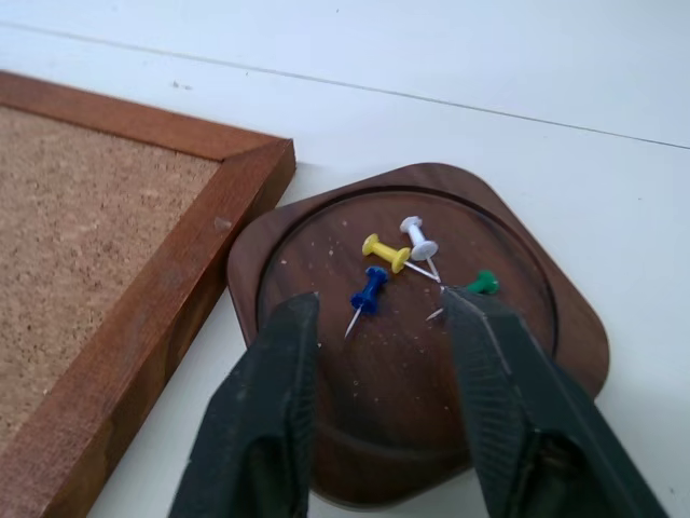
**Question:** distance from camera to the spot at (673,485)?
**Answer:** ~9.9 centimeters

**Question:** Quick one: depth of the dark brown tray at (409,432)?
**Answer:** ~9.9 centimeters

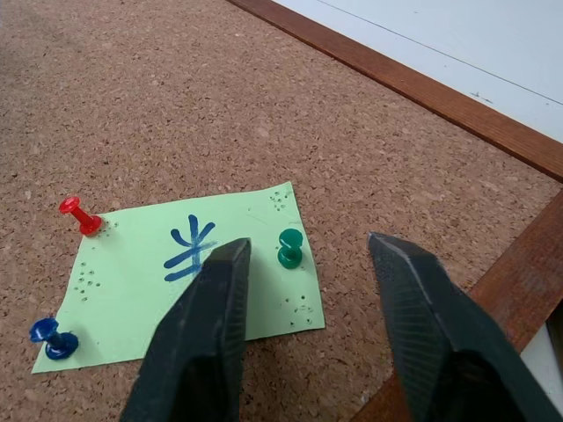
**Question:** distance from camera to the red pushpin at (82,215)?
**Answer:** ~11.2 centimeters

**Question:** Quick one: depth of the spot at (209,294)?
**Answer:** ~6.8 centimeters

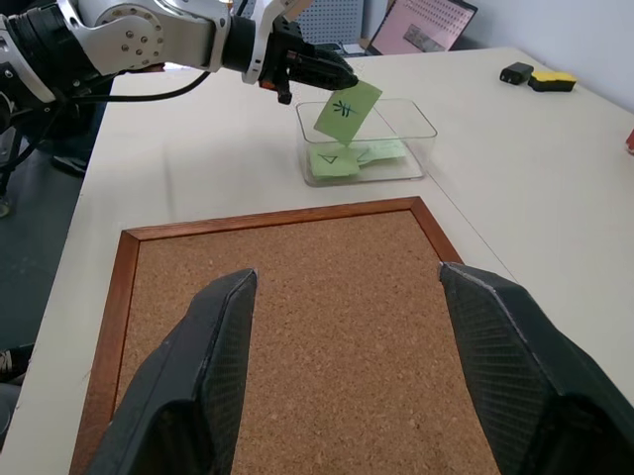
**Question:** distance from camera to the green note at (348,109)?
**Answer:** ~45.4 centimeters

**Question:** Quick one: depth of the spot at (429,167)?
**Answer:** ~46.8 centimeters

